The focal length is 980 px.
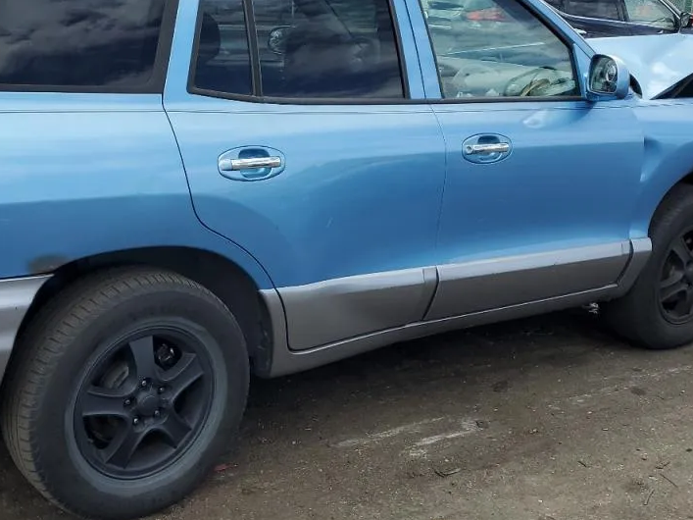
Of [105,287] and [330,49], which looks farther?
[330,49]

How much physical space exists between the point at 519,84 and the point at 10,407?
95.1 inches

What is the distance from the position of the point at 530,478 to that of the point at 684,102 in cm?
209

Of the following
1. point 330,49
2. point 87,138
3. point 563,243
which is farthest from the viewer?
point 563,243

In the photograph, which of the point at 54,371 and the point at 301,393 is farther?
the point at 301,393

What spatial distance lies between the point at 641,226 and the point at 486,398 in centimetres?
106

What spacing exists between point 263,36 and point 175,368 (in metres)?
1.15

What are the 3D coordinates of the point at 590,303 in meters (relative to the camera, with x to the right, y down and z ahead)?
(1.14, 0.20, 4.78)

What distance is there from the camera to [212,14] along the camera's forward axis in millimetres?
3168

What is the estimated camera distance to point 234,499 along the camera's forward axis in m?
3.37

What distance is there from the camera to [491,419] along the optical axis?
415 centimetres

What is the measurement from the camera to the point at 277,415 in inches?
160

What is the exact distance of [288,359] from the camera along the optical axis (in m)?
3.48

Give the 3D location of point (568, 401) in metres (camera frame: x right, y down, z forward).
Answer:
(0.95, 0.61, 4.38)

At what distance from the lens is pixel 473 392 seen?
4411mm

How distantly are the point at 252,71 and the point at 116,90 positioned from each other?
0.52m

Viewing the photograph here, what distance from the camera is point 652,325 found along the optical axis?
4.86m

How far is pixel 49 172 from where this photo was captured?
106 inches

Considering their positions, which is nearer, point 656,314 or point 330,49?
point 330,49

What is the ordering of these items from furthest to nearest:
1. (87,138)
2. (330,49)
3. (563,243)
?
(563,243) → (330,49) → (87,138)

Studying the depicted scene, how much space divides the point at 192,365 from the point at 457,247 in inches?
47.6

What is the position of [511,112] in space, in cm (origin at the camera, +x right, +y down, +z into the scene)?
(65, -59, 397)

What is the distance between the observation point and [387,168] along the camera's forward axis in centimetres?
350
